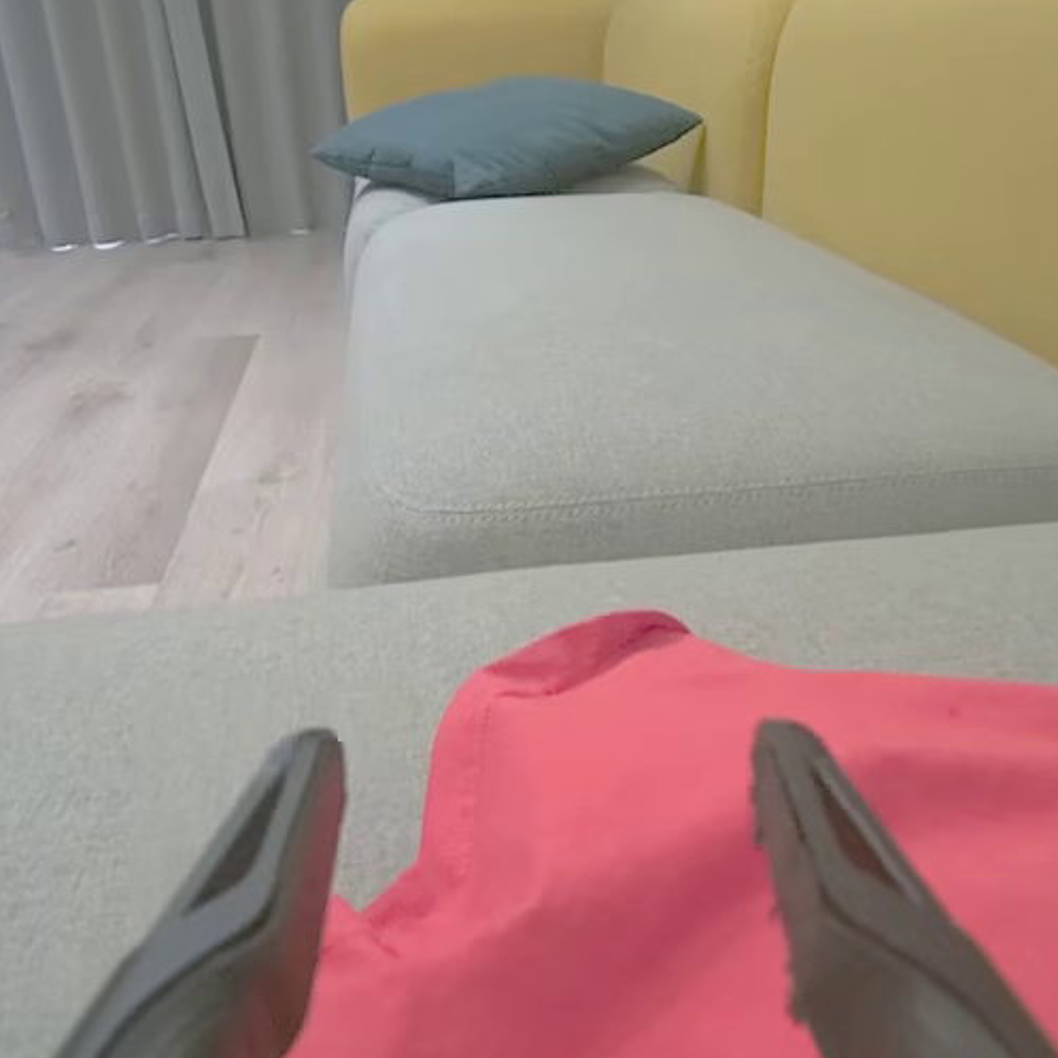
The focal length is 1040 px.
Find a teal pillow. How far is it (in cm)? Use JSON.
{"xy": [517, 137], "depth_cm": 158.0}
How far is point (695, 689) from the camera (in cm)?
29.0
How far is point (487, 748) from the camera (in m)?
0.271
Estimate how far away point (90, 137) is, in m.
3.302
